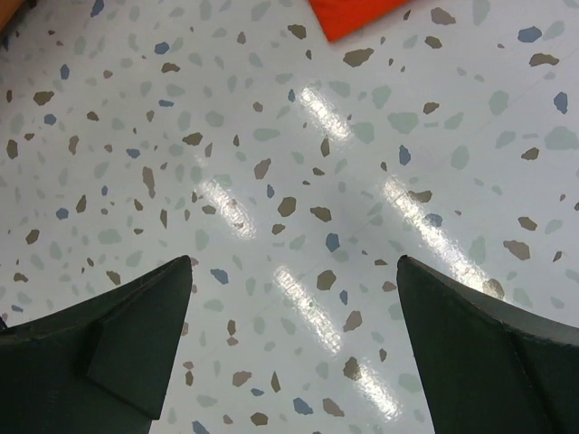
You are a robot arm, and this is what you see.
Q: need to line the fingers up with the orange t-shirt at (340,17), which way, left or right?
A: right
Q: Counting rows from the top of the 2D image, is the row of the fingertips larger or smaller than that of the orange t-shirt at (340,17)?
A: larger
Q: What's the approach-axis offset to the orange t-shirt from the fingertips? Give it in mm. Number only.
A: 240
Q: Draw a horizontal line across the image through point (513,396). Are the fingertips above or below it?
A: above
